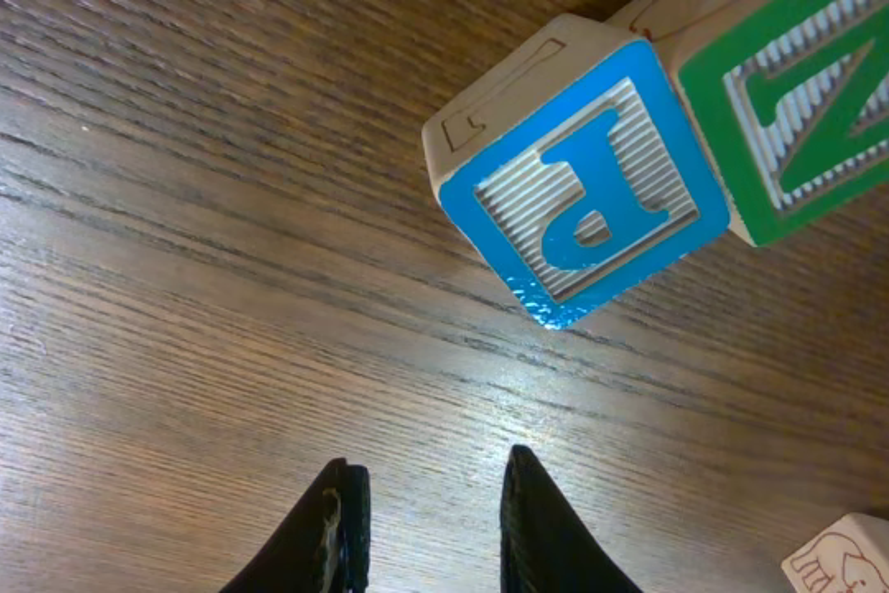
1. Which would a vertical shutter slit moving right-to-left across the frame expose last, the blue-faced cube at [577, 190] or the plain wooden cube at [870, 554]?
the blue-faced cube
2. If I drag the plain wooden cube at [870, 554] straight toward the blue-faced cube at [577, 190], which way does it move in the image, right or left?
left
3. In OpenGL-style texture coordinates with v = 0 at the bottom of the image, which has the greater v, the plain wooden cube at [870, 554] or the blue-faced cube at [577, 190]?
the blue-faced cube
